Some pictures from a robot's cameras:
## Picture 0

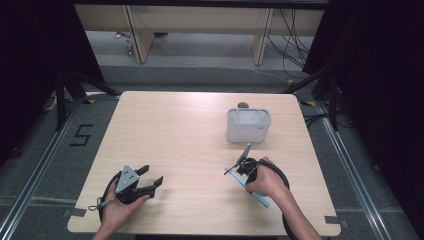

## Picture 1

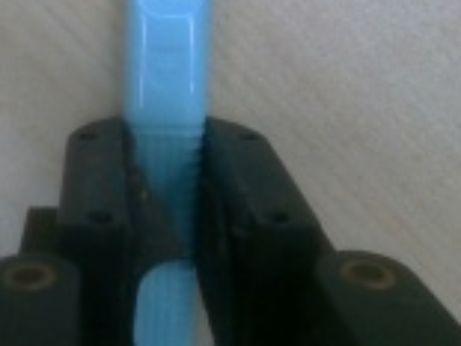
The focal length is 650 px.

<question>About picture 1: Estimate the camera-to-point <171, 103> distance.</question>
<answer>88 mm</answer>
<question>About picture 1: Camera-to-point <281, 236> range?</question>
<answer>74 mm</answer>
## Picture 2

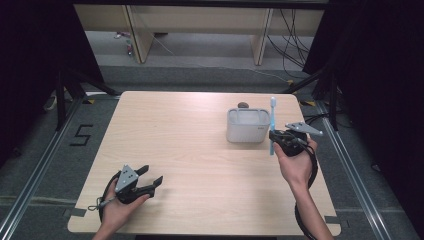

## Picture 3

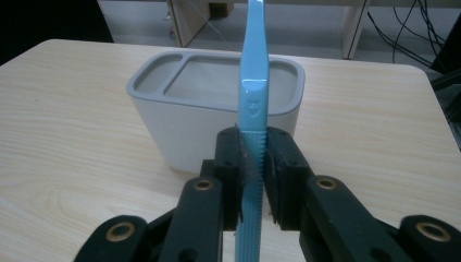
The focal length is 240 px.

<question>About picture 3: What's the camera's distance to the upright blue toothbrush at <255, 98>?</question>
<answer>89 mm</answer>
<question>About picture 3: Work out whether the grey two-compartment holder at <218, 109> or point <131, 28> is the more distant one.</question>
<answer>Point <131, 28></answer>
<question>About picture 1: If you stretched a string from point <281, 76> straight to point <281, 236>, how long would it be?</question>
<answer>43 mm</answer>
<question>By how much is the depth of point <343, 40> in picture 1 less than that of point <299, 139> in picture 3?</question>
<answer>182 mm</answer>
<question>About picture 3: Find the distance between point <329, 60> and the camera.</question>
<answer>401 mm</answer>
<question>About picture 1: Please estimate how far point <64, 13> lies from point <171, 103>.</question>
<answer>27 mm</answer>
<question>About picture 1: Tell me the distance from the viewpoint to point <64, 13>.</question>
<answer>100 mm</answer>
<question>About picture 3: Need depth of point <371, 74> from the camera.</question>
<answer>365 mm</answer>
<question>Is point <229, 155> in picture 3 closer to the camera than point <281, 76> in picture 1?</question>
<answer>Yes</answer>
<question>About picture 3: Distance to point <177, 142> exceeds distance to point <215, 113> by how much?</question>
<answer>51 mm</answer>
